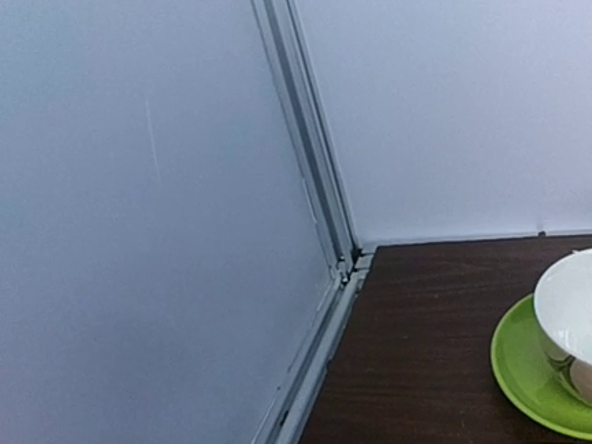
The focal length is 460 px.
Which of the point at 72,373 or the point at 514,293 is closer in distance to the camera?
the point at 72,373

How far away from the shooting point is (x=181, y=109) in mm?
313

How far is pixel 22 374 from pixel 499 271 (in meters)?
0.374

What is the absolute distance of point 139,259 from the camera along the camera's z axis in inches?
10.39

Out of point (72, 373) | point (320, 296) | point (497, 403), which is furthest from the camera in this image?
point (320, 296)

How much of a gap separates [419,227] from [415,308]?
14.7 centimetres

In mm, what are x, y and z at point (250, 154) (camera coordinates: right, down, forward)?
(-39, -58, 395)

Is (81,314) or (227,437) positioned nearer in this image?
(81,314)

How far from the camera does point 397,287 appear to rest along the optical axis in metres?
0.409

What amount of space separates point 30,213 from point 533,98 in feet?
1.380

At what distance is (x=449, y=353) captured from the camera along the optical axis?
12.34 inches

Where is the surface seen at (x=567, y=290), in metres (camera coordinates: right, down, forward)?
(0.170, 0.041, 0.251)

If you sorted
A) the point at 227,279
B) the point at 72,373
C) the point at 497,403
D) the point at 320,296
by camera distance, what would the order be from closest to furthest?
1. the point at 72,373
2. the point at 497,403
3. the point at 227,279
4. the point at 320,296

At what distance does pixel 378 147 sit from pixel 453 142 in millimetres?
80

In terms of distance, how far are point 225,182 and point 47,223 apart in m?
0.168

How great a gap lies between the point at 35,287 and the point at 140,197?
0.092 m

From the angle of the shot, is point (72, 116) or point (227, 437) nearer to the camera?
point (72, 116)

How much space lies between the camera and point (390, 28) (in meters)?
0.418

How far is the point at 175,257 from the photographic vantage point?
11.61 inches

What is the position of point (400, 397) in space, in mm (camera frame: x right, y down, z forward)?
(69, 118, 290)

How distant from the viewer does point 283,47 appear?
0.438 metres

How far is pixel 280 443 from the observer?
285 millimetres

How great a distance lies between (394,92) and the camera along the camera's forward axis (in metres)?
0.445
